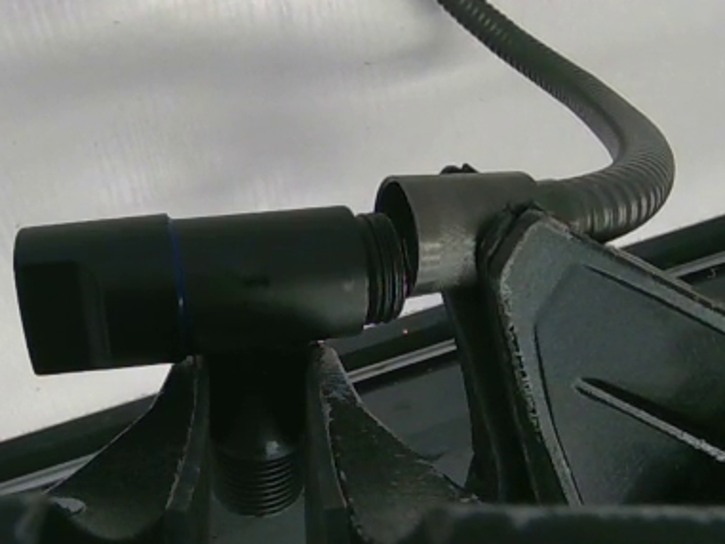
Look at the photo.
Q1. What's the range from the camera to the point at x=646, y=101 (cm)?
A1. Approx. 39 centimetres.

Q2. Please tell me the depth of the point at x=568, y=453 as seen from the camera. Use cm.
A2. Approx. 15 centimetres.

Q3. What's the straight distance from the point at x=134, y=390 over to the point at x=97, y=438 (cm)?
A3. Approx. 3 centimetres.

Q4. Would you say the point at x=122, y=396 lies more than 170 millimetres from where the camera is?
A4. Yes.

